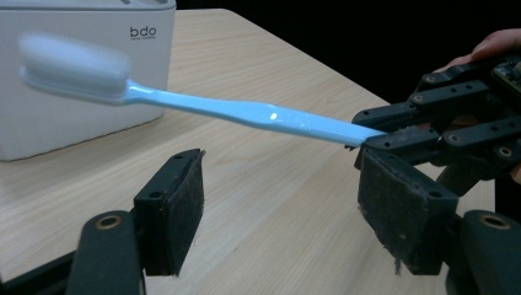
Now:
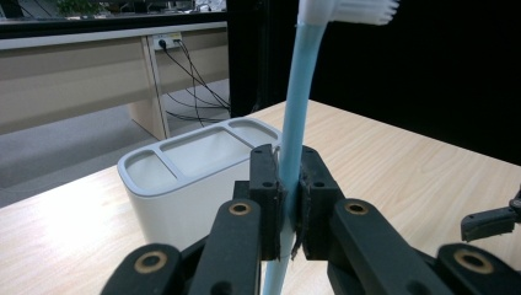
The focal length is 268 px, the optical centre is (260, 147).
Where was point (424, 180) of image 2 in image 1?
[327, 108]
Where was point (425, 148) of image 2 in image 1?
[336, 83]
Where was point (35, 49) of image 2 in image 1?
out of view
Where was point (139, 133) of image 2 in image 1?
hidden
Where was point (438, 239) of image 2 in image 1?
[324, 157]
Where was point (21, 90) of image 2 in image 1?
out of view
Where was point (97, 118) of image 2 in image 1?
out of view
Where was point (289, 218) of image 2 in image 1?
moved
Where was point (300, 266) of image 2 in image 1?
hidden
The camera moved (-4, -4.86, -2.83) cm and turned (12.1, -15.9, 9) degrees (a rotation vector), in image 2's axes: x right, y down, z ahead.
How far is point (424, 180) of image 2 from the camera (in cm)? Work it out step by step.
Same point in image 1: (327, 108)
Lens distortion: small
Corrected for the turn = (327, 108) rotated by (-12.1, 15.9, -9) degrees = (409, 147)
Shift in y = 147 - 180 = -33 px
Pixels from centre = 147 - 147 = 0 px
Depth = (focal length * move down - pixels from centre * move ahead) / shift = (268 * (-4.86) - 0 * (-2.83)) / (-33) = (-1302.48 - 0) / (-33) = -1302.48 / (-33) = 39.5 cm
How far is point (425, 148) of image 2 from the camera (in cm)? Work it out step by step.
Same point in image 1: (336, 83)
Lens distortion: small
Corrected for the turn = (336, 83) rotated by (-12.1, 15.9, -9) degrees = (413, 119)
Shift in y = 119 - 148 = -29 px
Pixels from centre = 119 - 147 = -28 px
Depth = (focal length * move down - pixels from centre * move ahead) / shift = (268 * (-4.86) - (-28) * (-2.83)) / (-29) = (-1302.48 - 79.24) / (-29) = -1381.72 / (-29) = 47.6 cm
